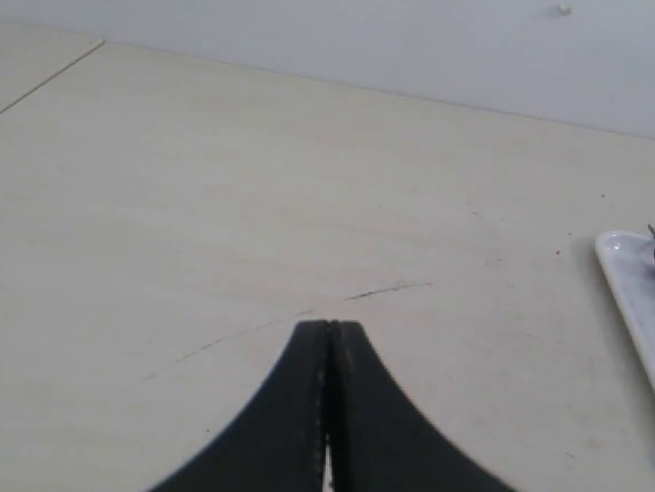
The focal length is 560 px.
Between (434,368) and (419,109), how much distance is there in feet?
1.244

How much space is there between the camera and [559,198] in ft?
1.706

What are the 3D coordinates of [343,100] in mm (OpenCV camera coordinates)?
(18, -168, 632)

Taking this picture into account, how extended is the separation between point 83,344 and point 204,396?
0.078 meters

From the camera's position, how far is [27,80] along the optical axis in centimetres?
56.4

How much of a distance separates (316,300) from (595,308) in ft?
0.663

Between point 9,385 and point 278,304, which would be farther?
point 278,304

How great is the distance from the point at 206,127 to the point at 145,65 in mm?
162

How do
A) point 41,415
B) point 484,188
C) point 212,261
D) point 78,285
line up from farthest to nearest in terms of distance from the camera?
1. point 484,188
2. point 212,261
3. point 78,285
4. point 41,415

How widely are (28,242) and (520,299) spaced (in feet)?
1.127

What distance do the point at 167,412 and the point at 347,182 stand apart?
0.867ft

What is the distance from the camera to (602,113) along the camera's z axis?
2.111 feet

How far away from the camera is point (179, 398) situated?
304mm

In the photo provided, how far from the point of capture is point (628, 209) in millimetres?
519

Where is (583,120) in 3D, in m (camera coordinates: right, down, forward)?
(0.301, -0.148, 0.653)

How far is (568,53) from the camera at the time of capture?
23.76 inches

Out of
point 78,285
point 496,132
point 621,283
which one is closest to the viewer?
point 78,285

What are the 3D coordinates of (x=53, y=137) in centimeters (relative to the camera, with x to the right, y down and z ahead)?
(-24.0, -9.5, 48.7)

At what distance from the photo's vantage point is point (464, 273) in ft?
1.368

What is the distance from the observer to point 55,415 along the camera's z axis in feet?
0.943

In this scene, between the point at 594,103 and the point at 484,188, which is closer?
the point at 484,188

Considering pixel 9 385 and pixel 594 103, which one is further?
pixel 594 103

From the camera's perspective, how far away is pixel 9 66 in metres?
0.583
